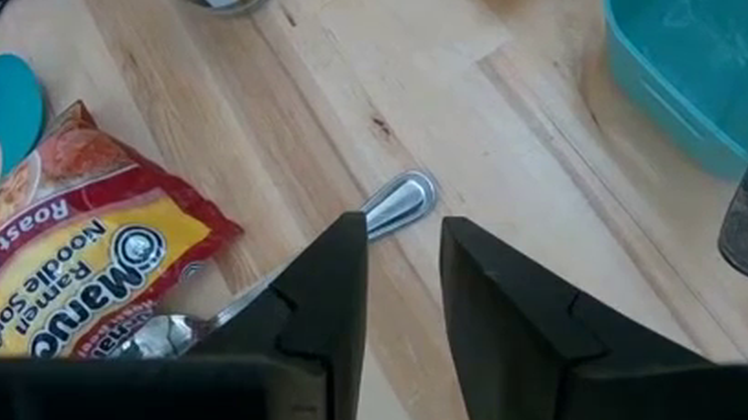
<question>Which way should you move, and how far in each direction, so you point directly at the red ramen packet at <39, 283> (centimetres)? No need to be exact.</question>
<answer>Left by 14cm, down by 9cm</answer>
<question>Along the approach vector, what's the offset from the TCP to the metal spoon at <400, 202> (centimetres)? No need to be exact.</question>
<answer>14cm</answer>
<question>What's the distance from my viewpoint to the red ramen packet at <39, 283> (centimetres)? No need to be exact.</question>
<answer>25cm</answer>
<question>pointing line of jaws within 3cm of the metal spoon at <400, 202></question>
<answer>No</answer>
